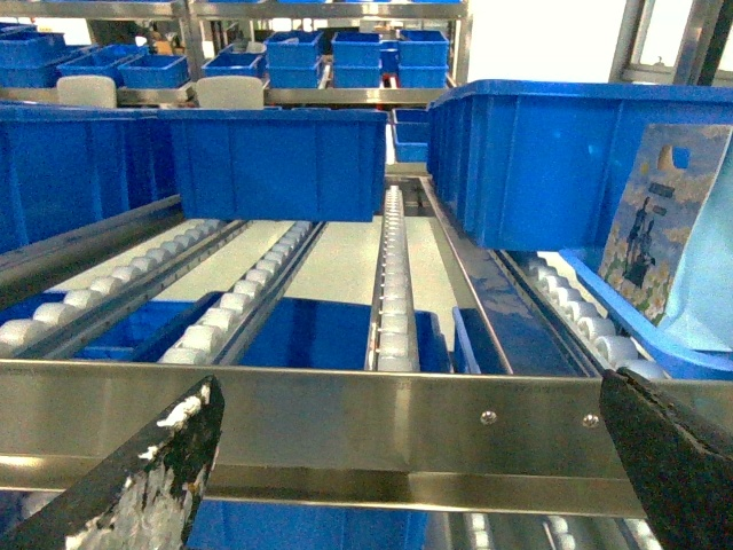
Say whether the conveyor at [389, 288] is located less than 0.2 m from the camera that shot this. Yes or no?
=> no
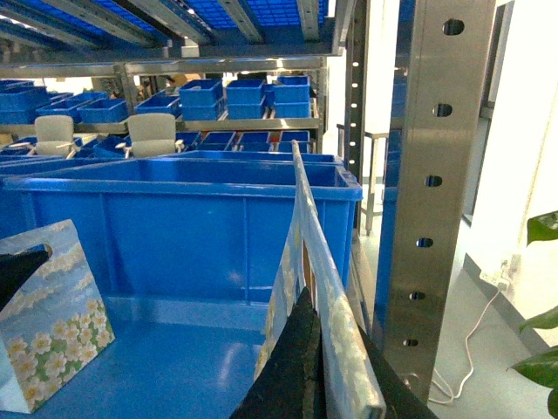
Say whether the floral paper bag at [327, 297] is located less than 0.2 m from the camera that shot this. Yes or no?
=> yes
